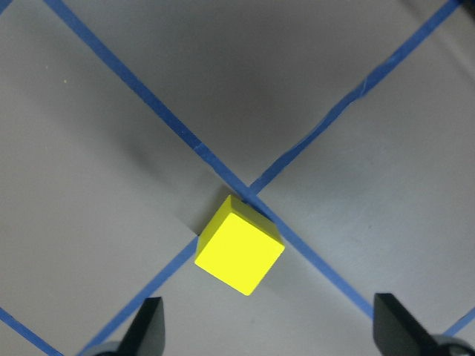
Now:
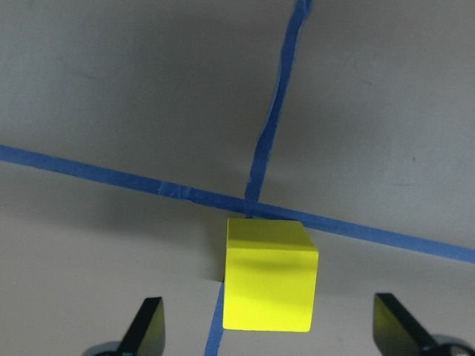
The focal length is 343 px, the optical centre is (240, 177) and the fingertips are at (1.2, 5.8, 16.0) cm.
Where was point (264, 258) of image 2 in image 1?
[249, 232]
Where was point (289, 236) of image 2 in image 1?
[268, 228]
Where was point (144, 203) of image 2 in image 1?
[180, 150]
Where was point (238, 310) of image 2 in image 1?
[212, 256]
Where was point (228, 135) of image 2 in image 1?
[265, 140]
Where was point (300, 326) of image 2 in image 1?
[244, 290]
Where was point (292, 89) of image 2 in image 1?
[323, 136]
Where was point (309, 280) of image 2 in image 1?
[267, 263]
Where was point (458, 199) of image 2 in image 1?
[382, 268]
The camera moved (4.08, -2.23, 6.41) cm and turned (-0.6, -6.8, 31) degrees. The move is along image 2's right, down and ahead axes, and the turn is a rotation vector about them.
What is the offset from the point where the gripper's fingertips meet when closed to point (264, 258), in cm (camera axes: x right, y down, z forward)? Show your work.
Match in image 1: (249, 232)
Lens distortion: small
Corrected for the turn = (249, 232) rotated by (0.6, 6.8, -31) degrees = (315, 206)
Disparity in y = 206 − 258 = -52 px
Pixels from centre = 206 − 177 = 29 px
Depth = (focal length × move down − pixels from centre × move ahead) ÷ disparity = (343 × (-2.23) − 29 × 6.41) ÷ (-52) = (-764.89 − 185.89) ÷ (-52) = -950.78 ÷ (-52) = 18.3 cm
Right of the camera = (x − centre x) × depth ÷ focal length = (264 − 240) × 18.3 ÷ 343 = 1.3 cm
Down from the camera = (y − centre y) × depth ÷ focal length = (258 − 177) × 18.3 ÷ 343 = 4.3 cm
Offset = (right, down, depth) − fingertips = (1.3, 4.3, 18.3) − (1.2, 5.8, 16.0) = (0.1, -1.5, 2.3) cm
Between the fingers? no
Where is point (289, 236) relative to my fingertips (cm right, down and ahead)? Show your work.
Match in image 1: (268, 228)
Lens distortion: small
Corrected for the turn = (268, 228) rotated by (0.6, 6.8, -31) degrees = (330, 193)
Disparity in y = 193 − 236 = -43 px
Pixels from centre = 193 − 177 = 16 px
Depth = (focal length × move down − pixels from centre × move ahead) ÷ disparity = (343 × (-2.23) − 16 × 6.41) ÷ (-43) = (-764.89 − 102.56) ÷ (-43) = -867.45 ÷ (-43) = 20.2 cm
Right of the camera = (x − centre x) × depth ÷ focal length = (289 − 240) × 20.2 ÷ 343 = 2.9 cm
Down from the camera = (y − centre y) × depth ÷ focal length = (236 − 177) × 20.2 ÷ 343 = 3.5 cm
Offset = (right, down, depth) − fingertips = (2.9, 3.5, 20.2) − (1.2, 5.8, 16.0) = (1.7, -2.3, 4.2) cm
Between the fingers? no
